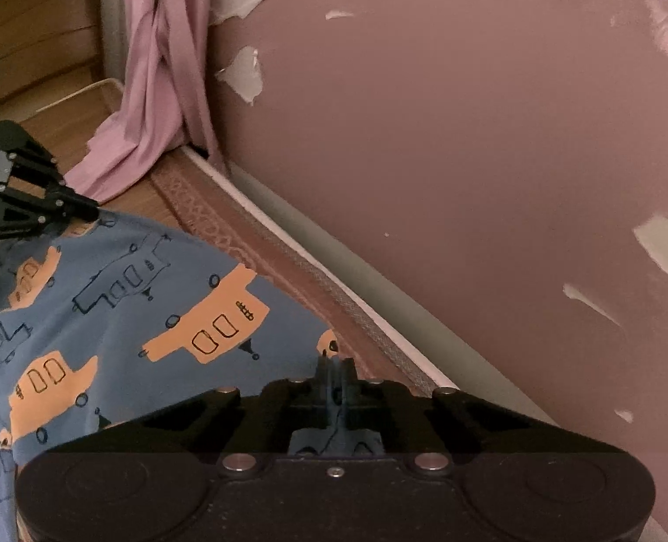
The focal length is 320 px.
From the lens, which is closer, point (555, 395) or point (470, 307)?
point (555, 395)

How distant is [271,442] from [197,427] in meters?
0.018

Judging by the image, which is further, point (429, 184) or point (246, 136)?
point (246, 136)

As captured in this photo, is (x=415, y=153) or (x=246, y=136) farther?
(x=246, y=136)

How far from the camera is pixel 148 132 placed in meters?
0.318

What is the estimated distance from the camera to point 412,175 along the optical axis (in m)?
0.213

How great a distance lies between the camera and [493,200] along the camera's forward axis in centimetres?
17.8

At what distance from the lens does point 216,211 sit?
255mm

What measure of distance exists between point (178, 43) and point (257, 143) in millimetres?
169

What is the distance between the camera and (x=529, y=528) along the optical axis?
3.1 cm

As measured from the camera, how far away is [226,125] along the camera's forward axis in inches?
13.86

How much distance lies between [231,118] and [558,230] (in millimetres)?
346

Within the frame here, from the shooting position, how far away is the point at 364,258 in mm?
251

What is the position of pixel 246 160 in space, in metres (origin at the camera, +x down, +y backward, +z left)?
(-0.124, -0.345, 0.098)

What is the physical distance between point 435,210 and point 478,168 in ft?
0.145

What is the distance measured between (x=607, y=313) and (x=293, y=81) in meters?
0.295

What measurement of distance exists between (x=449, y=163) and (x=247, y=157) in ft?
0.769

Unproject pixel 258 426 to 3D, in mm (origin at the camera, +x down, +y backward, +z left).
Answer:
(36, -68, 18)

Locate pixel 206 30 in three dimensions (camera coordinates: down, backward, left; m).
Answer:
(-0.286, -0.288, 0.150)

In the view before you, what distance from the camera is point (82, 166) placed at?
31.9cm

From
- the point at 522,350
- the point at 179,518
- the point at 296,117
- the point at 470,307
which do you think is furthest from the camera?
the point at 296,117

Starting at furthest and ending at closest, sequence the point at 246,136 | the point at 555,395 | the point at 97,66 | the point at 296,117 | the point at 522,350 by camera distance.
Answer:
the point at 97,66 > the point at 246,136 > the point at 296,117 > the point at 522,350 > the point at 555,395

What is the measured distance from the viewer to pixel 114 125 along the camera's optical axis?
14.69 inches
